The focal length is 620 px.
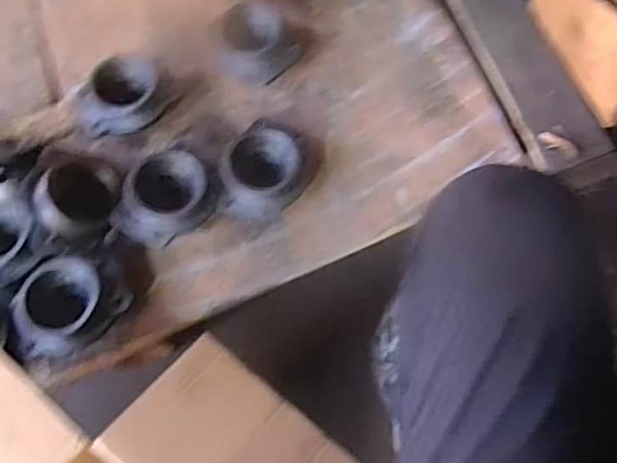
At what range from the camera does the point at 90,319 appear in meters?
0.74

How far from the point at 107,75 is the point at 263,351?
414 mm

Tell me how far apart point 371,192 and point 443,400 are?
1.439ft

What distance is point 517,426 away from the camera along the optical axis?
340 mm

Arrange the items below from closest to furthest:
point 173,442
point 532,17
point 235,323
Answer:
1. point 173,442
2. point 532,17
3. point 235,323

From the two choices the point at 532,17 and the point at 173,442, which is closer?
the point at 173,442

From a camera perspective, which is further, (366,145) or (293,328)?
(293,328)

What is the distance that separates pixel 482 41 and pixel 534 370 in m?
0.55

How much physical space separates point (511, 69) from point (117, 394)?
630 mm

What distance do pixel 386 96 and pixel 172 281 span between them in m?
0.36

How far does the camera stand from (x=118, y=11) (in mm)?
905

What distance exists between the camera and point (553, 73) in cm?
74.0

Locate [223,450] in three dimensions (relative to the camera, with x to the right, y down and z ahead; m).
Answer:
(-0.077, 0.207, 0.628)

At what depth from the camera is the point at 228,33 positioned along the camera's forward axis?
819 mm

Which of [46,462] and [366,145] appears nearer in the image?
[46,462]

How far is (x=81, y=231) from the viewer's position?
767 millimetres

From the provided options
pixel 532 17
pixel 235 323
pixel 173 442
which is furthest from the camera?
pixel 235 323

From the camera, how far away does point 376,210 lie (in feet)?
2.51

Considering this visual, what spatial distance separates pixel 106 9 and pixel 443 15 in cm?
47.6

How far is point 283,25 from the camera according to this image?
2.664 feet

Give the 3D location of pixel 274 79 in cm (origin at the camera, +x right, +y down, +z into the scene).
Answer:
(-4.4, -20.2, 82.4)

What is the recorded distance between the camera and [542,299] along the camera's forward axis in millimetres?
344

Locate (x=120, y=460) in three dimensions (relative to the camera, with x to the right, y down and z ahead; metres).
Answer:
(-0.169, 0.208, 0.623)
